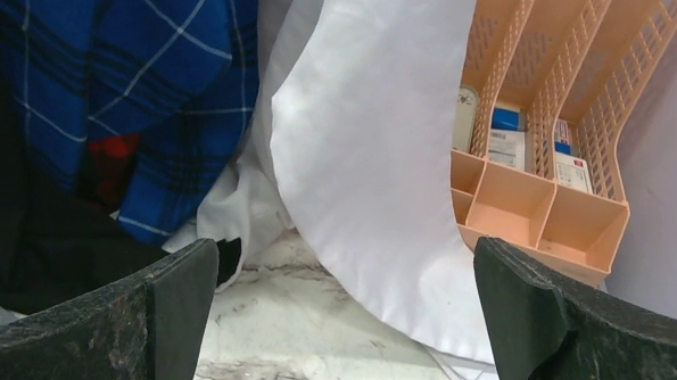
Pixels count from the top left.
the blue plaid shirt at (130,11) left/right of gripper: left
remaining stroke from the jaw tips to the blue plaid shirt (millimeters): 200
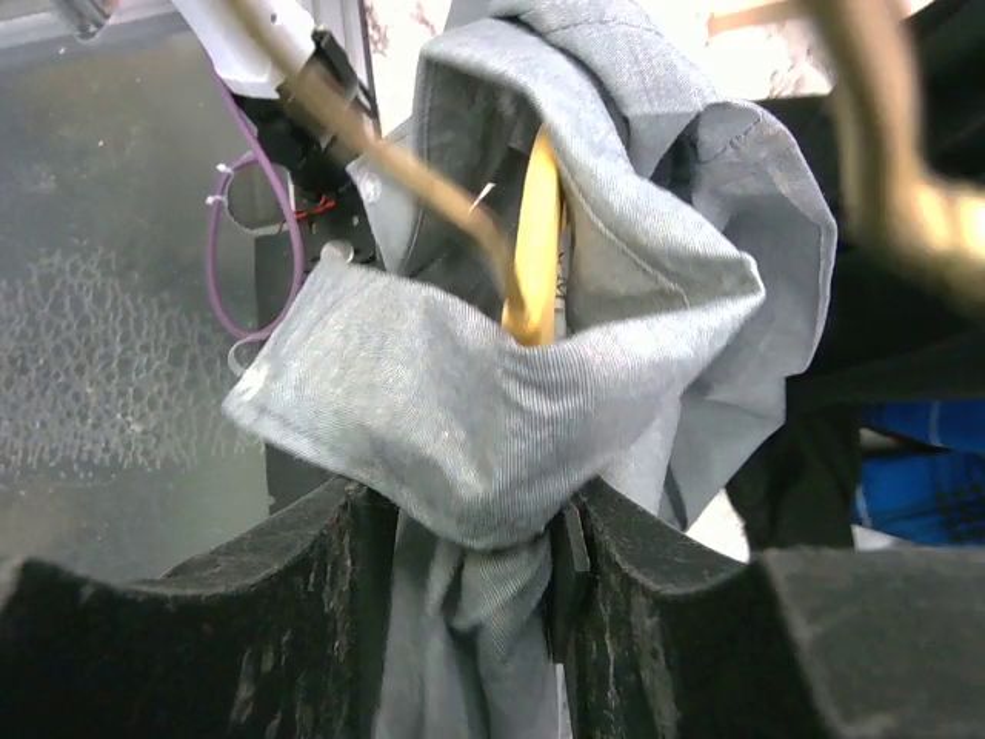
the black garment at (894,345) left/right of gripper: right
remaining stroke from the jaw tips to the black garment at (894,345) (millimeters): 128
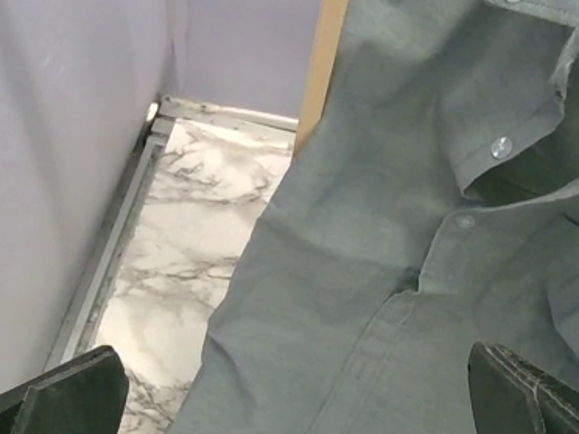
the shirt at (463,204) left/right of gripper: right
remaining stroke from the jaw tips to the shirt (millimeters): 211
